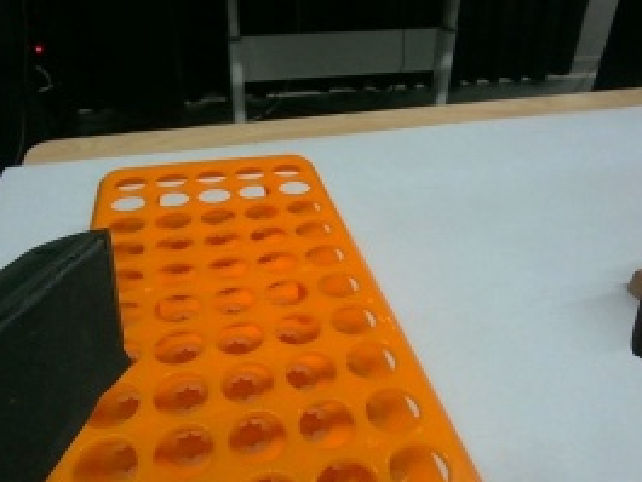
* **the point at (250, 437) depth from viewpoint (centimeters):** 17
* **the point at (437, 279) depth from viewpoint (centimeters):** 31
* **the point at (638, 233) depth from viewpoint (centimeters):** 36
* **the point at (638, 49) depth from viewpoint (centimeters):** 141
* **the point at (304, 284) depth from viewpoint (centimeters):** 23
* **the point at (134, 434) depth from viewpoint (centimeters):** 17
